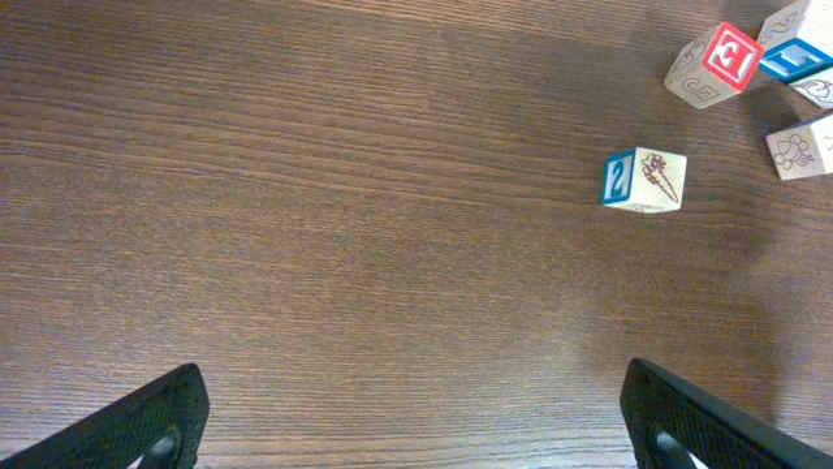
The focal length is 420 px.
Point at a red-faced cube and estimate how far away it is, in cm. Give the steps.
Pixel: (732, 55)
Endpoints: (684, 46), (745, 88)
Span in the image = √((745 - 684)² + (88 - 46)²) = 74 px
True span ≈ 4.4 cm
Distance = focal length · true span / span in the image = 420 · 4.4 / 74 = 25.0 cm
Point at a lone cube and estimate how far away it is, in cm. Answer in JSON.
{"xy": [643, 180], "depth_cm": 22.7}
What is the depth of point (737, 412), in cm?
6.9
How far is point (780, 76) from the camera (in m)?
0.27
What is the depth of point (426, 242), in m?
0.24
